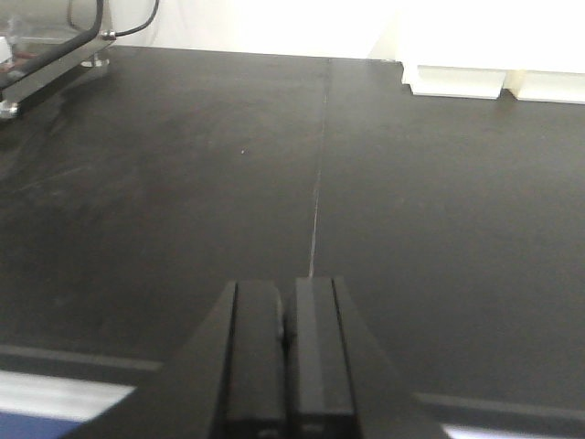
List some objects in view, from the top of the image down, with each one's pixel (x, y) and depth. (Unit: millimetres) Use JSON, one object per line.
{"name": "white plastic box", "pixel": [423, 80], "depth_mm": 699}
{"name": "white plastic box", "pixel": [526, 85], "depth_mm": 684}

